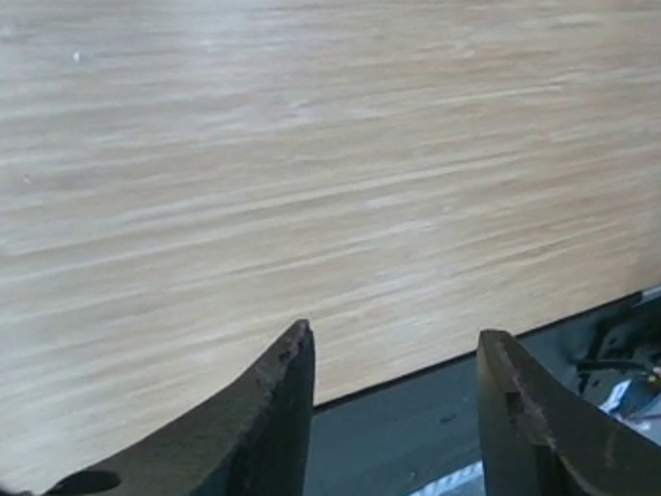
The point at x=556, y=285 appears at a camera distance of 45cm.
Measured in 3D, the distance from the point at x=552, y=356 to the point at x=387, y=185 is 22cm.
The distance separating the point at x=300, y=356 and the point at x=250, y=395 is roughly 2cm.
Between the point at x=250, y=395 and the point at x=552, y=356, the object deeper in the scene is the point at x=552, y=356.
